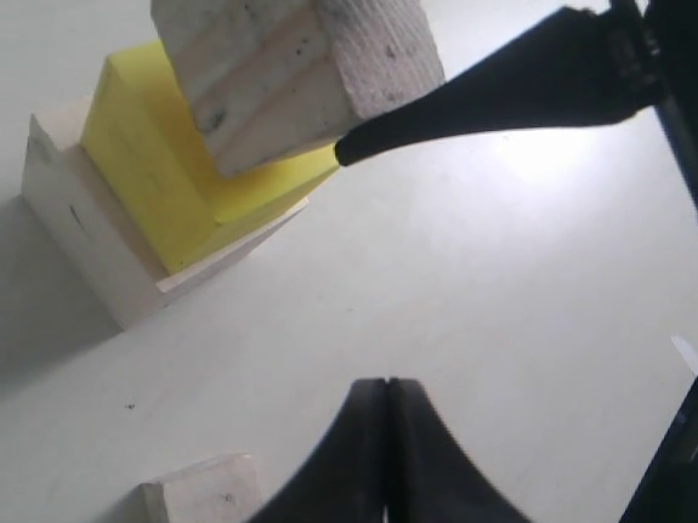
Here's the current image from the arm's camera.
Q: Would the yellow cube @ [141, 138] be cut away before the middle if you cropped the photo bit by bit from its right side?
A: No
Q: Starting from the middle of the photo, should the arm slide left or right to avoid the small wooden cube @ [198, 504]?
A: Right
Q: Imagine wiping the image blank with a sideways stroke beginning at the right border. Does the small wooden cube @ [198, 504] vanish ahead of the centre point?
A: No
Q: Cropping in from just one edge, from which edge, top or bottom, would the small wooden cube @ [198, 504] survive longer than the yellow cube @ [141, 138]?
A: Top
